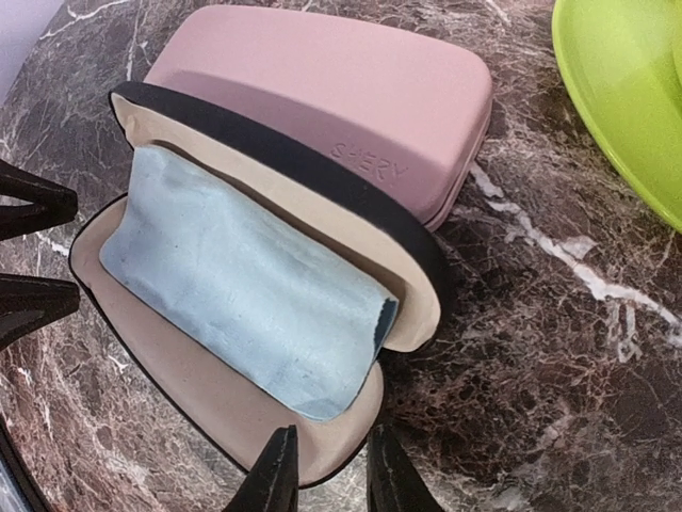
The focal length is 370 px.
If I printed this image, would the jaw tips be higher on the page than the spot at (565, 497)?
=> Yes.
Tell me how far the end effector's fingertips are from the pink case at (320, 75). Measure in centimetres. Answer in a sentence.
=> The distance separating the pink case at (320, 75) from the fingertips is 12.0 centimetres.
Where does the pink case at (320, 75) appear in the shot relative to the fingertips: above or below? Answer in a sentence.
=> In the shot, the pink case at (320, 75) is above the fingertips.
